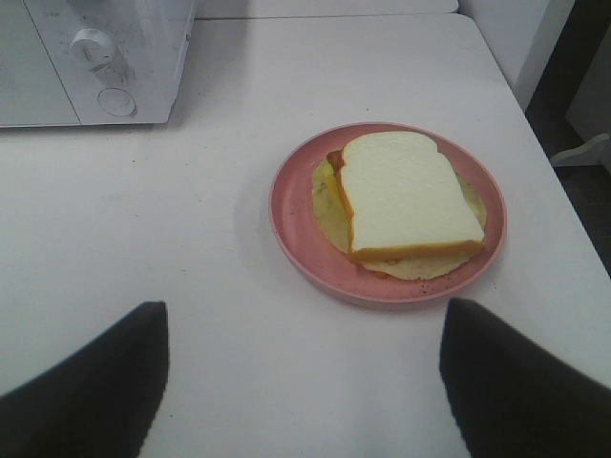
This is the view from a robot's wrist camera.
Q1. the point at [316, 91] further from lens than the sandwich at [406, 196]
(Y/N)
A1. Y

Q2. Checking: how far is the point at [414, 408] from my camera right now? (in millimetres)
A2. 343mm

Q3. What depth does the camera see the point at [342, 233] at? (in millimetres)
A3. 415mm

Q4. Which has the lower depth value, the point at [11, 397] or the point at [2, 283]?
A4. the point at [11, 397]

Q5. Find the distance between the point at [116, 123] and the camera. (in millimetres)
A5. 512mm

Q6. how far is it the point at [342, 233] to the point at [116, 123]
(in millimetres)
A6. 277mm

Q7. So how far is the point at [11, 397] from the sandwich at [406, 196]? (in millimetres)
A7. 354mm

